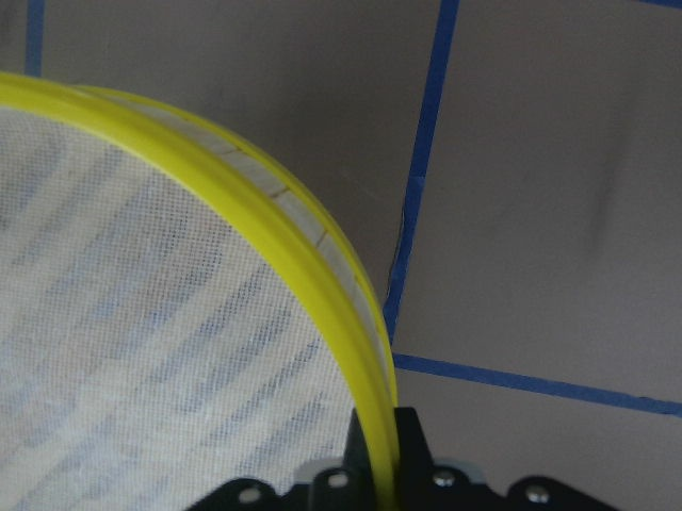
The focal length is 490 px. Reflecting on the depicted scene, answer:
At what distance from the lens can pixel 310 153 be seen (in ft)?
0.964

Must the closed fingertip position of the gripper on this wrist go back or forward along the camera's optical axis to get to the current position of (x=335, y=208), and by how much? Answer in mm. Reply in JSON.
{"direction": "forward", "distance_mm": 140}

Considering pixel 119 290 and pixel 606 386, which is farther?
pixel 606 386

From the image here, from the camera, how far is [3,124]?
0.449 feet

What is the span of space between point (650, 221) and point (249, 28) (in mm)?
261

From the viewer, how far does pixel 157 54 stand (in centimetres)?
28.6

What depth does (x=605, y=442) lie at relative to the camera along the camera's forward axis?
322mm

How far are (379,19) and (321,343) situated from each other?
0.208 metres

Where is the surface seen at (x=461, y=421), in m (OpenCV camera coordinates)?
(0.075, 0.111, 0.325)

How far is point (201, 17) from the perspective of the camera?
28.1 cm

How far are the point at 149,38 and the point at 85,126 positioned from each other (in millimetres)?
209

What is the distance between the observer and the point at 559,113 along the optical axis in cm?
28.2

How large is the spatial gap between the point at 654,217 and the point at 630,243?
0.020 meters

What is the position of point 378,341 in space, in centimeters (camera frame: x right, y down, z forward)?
(0.9, 2.4, 13.5)

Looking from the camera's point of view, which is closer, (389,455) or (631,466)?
(389,455)

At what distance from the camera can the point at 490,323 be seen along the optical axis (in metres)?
0.310

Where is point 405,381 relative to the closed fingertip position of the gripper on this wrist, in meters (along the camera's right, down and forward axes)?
(0.027, 0.024, 0.161)

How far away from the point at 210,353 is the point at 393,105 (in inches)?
7.51

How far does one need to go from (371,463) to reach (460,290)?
199 millimetres

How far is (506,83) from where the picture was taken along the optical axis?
28.1 cm

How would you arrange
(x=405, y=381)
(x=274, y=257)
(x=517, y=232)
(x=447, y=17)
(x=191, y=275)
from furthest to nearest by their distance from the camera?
(x=405, y=381), (x=517, y=232), (x=447, y=17), (x=191, y=275), (x=274, y=257)

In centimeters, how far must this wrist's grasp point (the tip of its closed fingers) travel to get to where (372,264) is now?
15.6

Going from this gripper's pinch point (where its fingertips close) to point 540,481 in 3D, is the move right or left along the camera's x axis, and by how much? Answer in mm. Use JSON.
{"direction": "right", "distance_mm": 31}

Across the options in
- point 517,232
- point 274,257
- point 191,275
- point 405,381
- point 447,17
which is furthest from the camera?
point 405,381

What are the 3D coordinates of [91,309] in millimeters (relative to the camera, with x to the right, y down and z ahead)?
(-79, 18, 152)

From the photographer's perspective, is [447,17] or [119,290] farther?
[447,17]

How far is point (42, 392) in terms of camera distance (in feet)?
0.525
